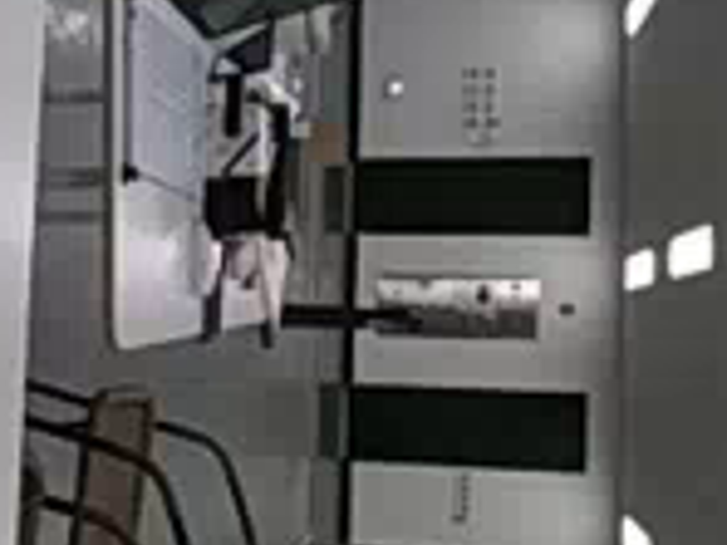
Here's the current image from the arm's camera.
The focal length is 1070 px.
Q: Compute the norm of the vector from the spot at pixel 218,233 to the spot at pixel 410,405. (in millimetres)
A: 7782
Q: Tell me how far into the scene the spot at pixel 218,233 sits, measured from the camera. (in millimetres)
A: 1629
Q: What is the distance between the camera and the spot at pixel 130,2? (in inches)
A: 48.2
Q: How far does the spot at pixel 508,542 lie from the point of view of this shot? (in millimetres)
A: 9328
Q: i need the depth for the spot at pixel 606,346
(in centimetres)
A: 919.8
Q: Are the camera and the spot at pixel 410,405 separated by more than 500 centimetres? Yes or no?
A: Yes.
